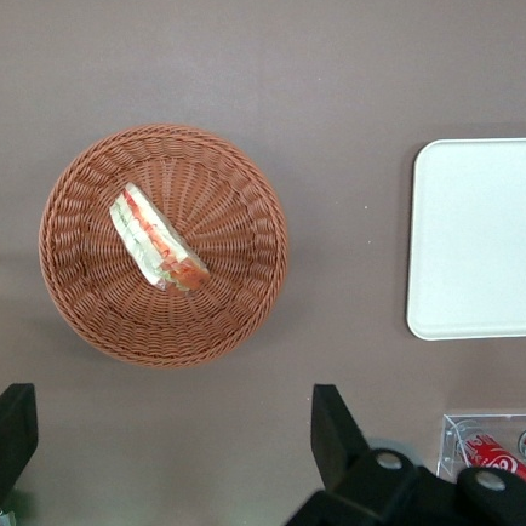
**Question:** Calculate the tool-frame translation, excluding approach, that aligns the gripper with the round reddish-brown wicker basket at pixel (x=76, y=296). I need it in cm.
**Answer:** The sideways and vertical offset from the gripper's axis to the round reddish-brown wicker basket at pixel (x=76, y=296) is 15.3 cm left and 8.4 cm down.

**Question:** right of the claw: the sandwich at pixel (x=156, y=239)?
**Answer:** No.

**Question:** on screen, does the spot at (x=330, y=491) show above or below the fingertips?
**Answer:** The spot at (x=330, y=491) appears below the fingertips in the picture.

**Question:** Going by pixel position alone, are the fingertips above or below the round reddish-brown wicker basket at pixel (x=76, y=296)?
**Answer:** The fingertips appear below the round reddish-brown wicker basket at pixel (x=76, y=296) in the frame.

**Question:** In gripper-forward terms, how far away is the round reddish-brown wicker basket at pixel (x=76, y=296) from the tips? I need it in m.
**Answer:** About 0.408 m.

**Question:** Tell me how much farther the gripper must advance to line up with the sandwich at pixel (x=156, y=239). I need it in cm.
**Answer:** 34.3 cm more.

